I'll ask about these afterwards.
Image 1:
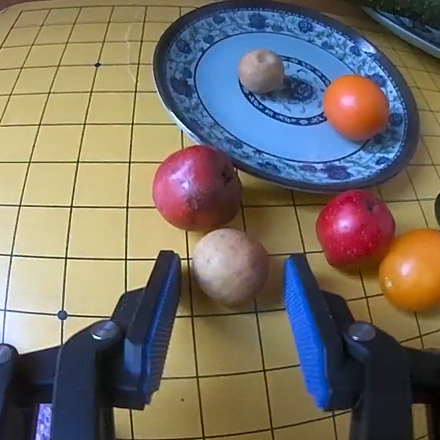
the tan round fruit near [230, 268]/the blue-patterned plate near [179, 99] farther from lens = blue-patterned plate
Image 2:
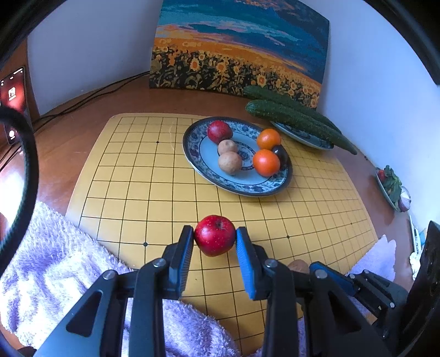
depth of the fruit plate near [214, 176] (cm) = 18.2
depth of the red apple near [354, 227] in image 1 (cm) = 12.1
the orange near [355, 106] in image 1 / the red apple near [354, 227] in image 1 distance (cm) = 6.2
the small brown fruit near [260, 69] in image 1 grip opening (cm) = 2.3
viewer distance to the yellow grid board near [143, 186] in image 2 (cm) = 16.3
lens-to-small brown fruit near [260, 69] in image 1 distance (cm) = 16.6
